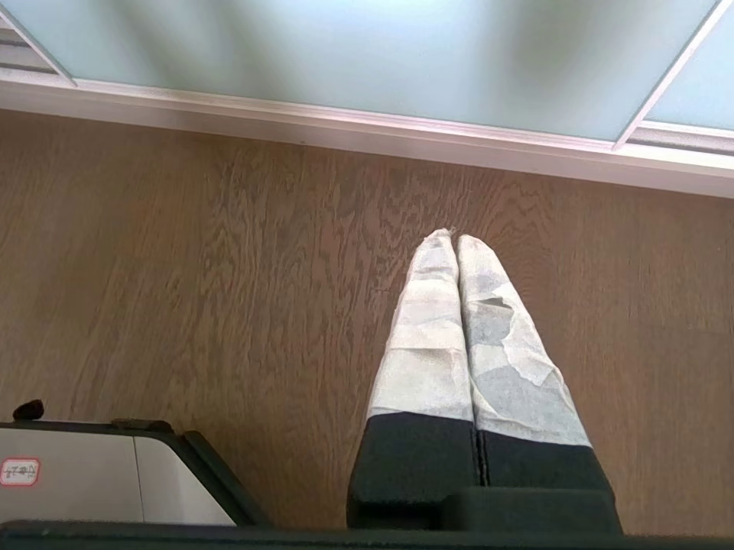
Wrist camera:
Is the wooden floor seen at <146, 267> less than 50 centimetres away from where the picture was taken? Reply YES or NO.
NO
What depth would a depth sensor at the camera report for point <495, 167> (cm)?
77 centimetres
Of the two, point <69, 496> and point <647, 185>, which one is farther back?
point <647, 185>
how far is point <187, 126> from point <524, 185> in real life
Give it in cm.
55 centimetres
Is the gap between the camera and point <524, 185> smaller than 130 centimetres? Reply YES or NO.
YES
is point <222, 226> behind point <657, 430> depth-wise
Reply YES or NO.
YES
